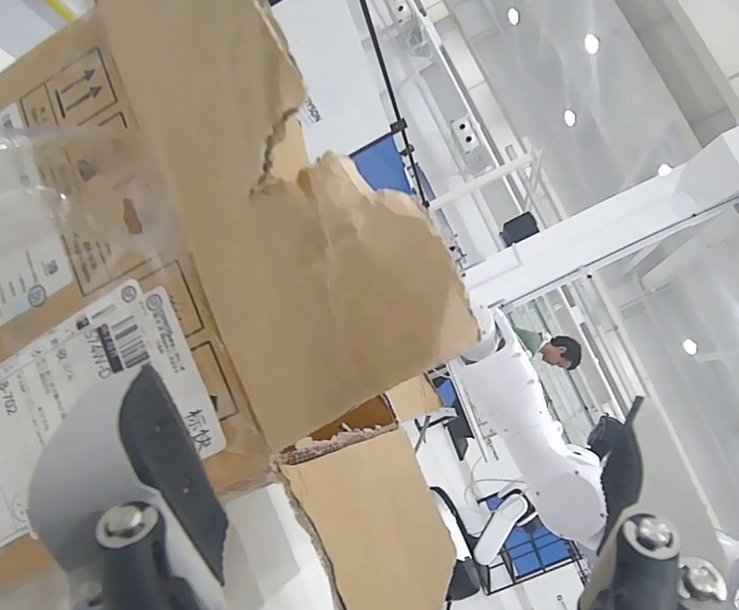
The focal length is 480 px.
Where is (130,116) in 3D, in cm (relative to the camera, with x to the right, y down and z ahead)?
(-10.6, -8.3, 22.7)

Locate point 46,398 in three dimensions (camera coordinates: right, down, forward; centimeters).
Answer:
(-14.5, 4.1, 21.3)

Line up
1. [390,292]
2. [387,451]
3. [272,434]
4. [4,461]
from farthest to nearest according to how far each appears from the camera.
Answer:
1. [387,451]
2. [4,461]
3. [272,434]
4. [390,292]

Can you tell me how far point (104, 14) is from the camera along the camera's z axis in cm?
23.4

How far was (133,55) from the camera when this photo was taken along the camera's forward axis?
8.59 inches

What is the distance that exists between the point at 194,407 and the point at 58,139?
0.465 feet

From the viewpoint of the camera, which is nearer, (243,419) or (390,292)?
(390,292)

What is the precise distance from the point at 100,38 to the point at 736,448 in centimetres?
714.2

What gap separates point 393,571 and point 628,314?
23.624ft

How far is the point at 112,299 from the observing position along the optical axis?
0.212m

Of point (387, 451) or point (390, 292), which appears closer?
point (390, 292)

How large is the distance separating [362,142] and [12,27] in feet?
7.094

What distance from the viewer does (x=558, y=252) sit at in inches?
206.32

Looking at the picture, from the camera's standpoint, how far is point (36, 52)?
0.249m

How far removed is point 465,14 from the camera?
7231 millimetres

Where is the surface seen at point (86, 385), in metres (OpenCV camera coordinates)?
(-0.124, 0.035, 0.208)

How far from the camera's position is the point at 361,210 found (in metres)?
0.135

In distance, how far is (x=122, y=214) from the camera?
21.8 cm

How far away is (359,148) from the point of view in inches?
137.16

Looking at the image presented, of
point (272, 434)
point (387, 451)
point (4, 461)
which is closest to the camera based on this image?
point (272, 434)

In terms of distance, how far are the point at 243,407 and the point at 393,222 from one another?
0.102m

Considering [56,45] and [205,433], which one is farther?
[56,45]
